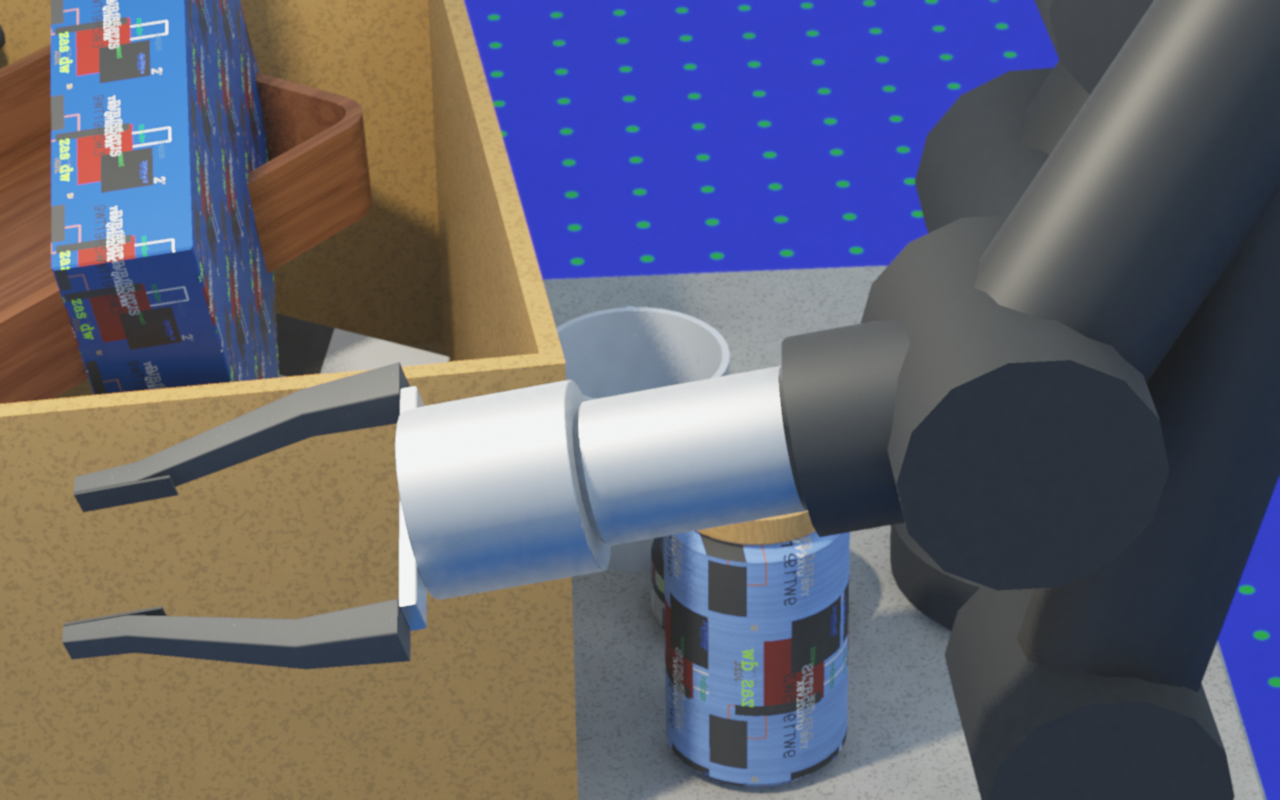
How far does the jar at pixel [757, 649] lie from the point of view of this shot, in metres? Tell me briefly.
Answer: That's 1.64 m.
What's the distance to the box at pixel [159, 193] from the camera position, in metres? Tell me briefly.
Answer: Roughly 1.52 m.
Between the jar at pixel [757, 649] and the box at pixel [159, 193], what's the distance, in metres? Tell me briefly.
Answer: Best guess: 0.31 m.
